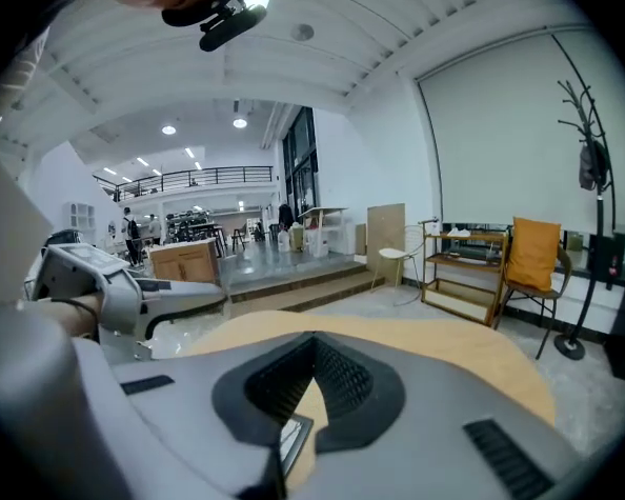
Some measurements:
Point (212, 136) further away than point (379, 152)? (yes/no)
Yes
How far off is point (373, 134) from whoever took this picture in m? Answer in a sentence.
The image puts point (373, 134) at a depth of 1.90 metres.
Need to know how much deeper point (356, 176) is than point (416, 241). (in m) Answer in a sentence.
The depth gap between point (416, 241) and the farther point (356, 176) is 0.76 metres.
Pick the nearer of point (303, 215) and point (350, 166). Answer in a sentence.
Of the two, point (303, 215) and point (350, 166), the one nearest the camera is point (350, 166).
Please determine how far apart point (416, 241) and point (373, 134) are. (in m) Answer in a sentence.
Measured point to point, point (416, 241) and point (373, 134) are 1.63 metres apart.
